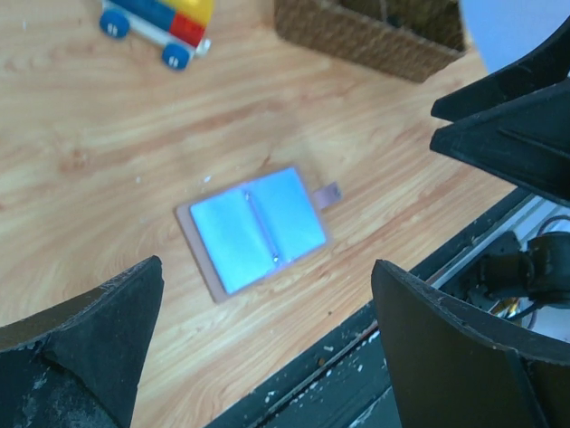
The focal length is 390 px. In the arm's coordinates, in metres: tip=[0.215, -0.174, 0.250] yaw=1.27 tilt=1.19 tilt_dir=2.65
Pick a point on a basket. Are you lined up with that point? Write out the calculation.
Basket: pixel (397, 36)
Where the gripper would land, going straight down: (155, 298)
Gap right in the picture ≈ 0.254 m
Gap up in the picture ≈ 0.325 m
Picture right, in the arm's axes = (cos(yaw), sin(yaw)) = (cos(1.27), sin(1.27)) = (0.296, 0.955)
Picture up, in the arm's axes = (-sin(yaw), cos(yaw)) = (-0.955, 0.296)
Move = gap right × picture right + gap up × picture up = 0.254 × (0.296, 0.955) + 0.325 × (-0.955, 0.296) = (-0.235, 0.339) m
Goal = tip + move = (0.215, -0.174) + (-0.235, 0.339) = (-0.020, 0.165) m
Distance to move = √((-0.235)² + 0.339²) = 0.412 m
Lined up (within 0.02 m)? 0.412 ≥ 0.02, so no
